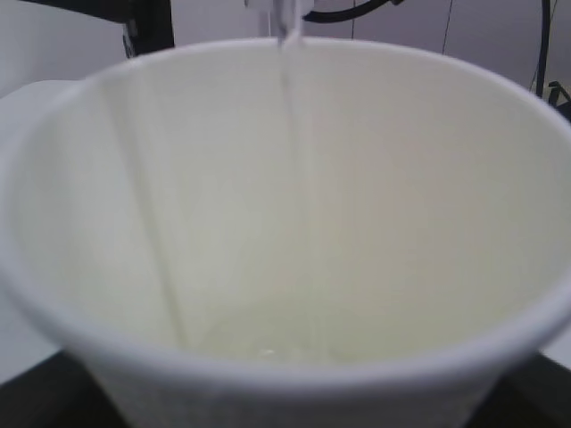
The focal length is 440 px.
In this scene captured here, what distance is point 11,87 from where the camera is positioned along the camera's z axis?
589 millimetres

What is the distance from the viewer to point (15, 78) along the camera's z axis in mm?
591

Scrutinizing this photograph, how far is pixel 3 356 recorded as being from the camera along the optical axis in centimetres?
23.6

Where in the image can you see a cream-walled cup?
[357, 224]

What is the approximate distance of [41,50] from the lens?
1.977ft
